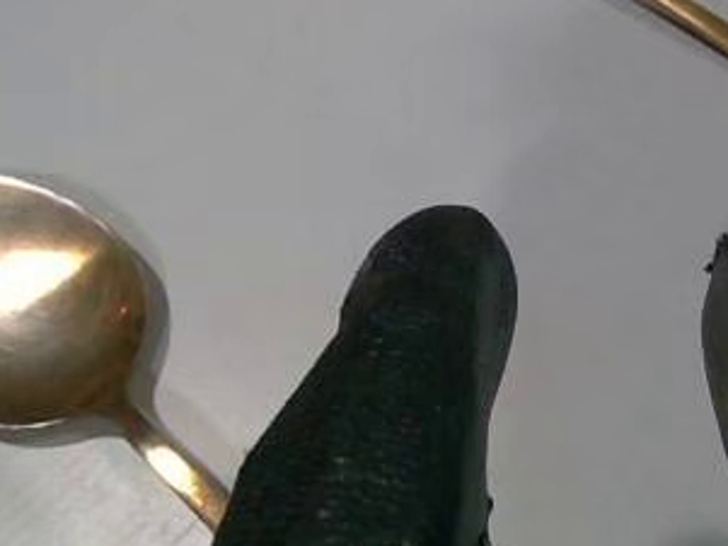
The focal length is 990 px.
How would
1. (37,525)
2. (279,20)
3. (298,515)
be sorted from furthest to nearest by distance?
(279,20), (37,525), (298,515)

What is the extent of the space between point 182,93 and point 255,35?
0.023 m

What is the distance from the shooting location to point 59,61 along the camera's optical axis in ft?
0.815

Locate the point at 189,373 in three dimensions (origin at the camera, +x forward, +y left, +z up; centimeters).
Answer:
(19.5, 3.2, -1.8)

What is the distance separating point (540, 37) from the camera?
0.222 meters

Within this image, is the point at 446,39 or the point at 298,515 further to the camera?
the point at 446,39

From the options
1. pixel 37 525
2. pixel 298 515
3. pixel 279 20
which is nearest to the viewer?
pixel 298 515

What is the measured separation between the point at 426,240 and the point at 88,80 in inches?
6.87

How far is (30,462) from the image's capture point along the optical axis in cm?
19.2

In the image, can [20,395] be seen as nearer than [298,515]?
No

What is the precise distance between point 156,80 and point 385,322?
177mm

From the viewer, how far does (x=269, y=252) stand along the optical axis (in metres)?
0.207

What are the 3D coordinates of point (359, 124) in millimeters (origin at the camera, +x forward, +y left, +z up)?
(220, 1, 33)

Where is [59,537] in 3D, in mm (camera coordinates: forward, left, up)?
(184, 51, -45)

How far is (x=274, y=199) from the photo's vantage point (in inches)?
8.43

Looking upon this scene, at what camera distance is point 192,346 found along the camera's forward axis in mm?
199

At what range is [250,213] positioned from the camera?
21.3 centimetres

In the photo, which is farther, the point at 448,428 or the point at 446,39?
the point at 446,39

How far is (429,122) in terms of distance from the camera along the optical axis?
0.216 meters

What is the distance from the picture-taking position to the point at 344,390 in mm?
70

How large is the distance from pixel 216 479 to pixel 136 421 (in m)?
0.019

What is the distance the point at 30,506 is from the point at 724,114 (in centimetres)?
15.4

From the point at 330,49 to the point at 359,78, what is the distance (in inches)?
0.48
